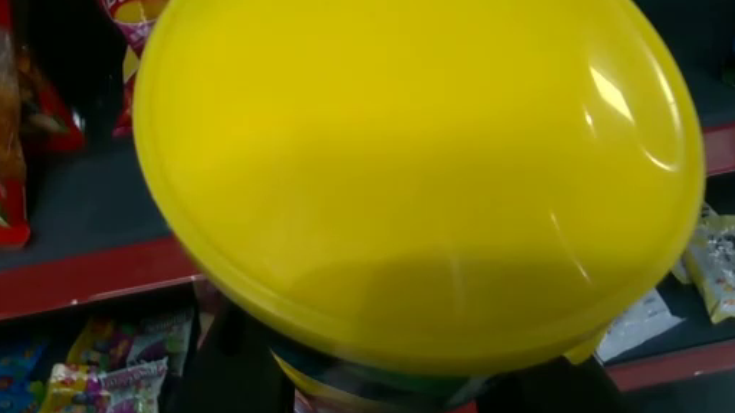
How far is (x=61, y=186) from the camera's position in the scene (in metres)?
0.43

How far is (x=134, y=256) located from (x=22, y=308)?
11.0cm

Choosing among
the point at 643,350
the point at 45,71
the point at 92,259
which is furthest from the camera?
the point at 643,350

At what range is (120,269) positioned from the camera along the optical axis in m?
0.35

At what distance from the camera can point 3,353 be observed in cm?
75.5

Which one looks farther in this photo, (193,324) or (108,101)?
(193,324)

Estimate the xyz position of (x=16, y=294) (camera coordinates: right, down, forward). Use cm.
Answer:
(-28.4, 7.1, 35.6)

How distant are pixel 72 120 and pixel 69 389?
0.47 m

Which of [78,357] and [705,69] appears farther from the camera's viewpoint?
[78,357]

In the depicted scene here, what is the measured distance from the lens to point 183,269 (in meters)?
0.35

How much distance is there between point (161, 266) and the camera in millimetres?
351

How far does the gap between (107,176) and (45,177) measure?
0.231 feet

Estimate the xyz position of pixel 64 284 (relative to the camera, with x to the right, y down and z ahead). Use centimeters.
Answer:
(-24.2, 6.2, 35.4)

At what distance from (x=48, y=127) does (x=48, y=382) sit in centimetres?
48.6

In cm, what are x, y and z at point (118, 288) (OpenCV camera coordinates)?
(-19.6, 6.5, 35.3)

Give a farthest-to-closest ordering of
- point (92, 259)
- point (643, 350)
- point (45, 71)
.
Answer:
point (643, 350), point (45, 71), point (92, 259)

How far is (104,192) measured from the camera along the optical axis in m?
0.41

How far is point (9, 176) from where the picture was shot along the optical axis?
0.39 meters

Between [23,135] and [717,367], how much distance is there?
3.110ft

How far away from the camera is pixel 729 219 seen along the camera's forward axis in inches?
32.11

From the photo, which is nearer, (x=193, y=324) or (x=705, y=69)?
(x=705, y=69)

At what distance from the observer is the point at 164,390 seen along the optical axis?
0.67 meters

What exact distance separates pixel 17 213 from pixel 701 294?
2.928 ft
